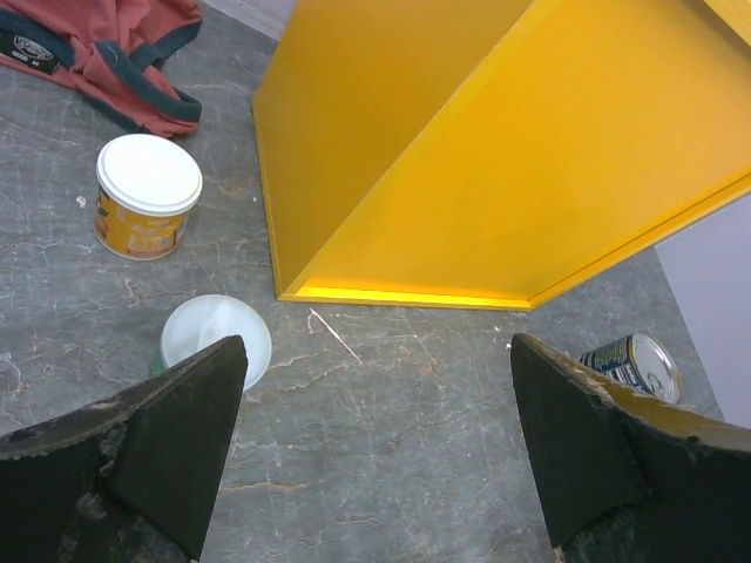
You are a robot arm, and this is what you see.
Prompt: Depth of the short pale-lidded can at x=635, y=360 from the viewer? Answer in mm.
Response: 474

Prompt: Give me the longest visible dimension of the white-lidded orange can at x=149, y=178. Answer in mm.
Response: 93

